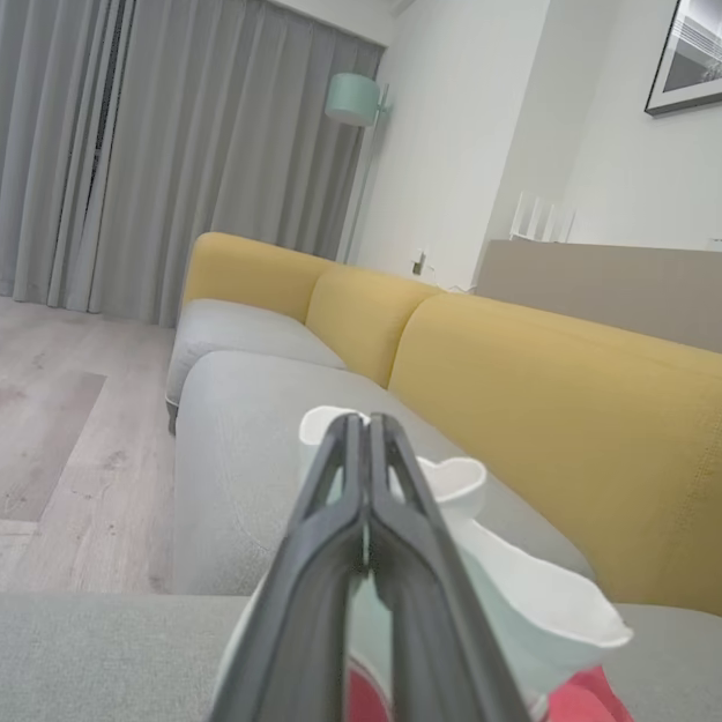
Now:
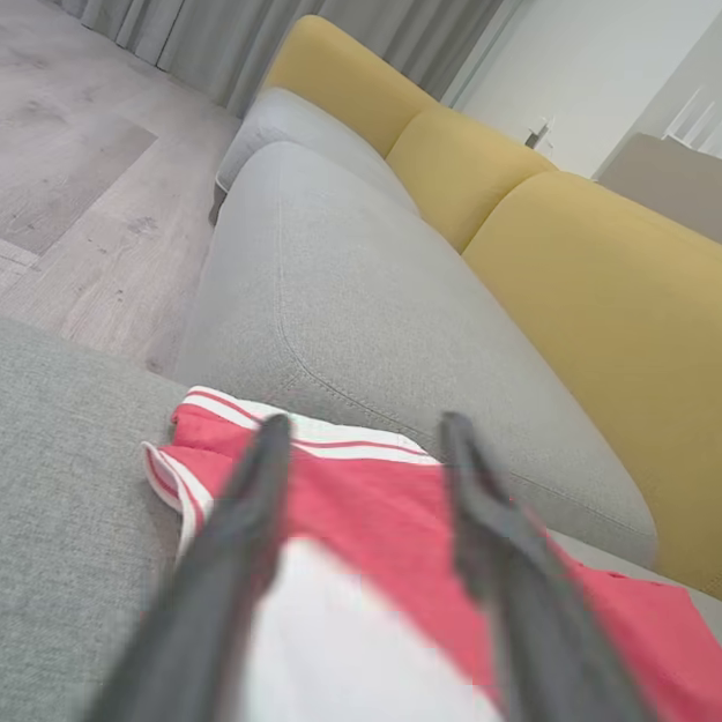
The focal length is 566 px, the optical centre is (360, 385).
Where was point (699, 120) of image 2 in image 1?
[533, 215]
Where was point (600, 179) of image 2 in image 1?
[475, 287]
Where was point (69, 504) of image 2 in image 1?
[125, 685]
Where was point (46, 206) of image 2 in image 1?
[31, 476]
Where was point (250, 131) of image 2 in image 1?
[182, 349]
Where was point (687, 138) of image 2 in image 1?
[530, 232]
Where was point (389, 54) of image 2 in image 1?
[281, 237]
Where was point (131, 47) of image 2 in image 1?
[61, 305]
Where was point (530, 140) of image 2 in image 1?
[416, 268]
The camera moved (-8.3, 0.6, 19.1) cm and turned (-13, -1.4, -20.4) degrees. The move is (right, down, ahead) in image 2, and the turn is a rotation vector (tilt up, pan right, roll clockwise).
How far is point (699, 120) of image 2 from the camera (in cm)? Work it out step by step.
In image 1: (533, 215)
Lens distortion: too large to triangulate
Depth by eye ≈ 160.0 cm
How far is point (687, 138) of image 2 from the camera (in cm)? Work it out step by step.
In image 1: (530, 232)
Lens distortion: too large to triangulate
Depth by eye ≈ 160.8 cm
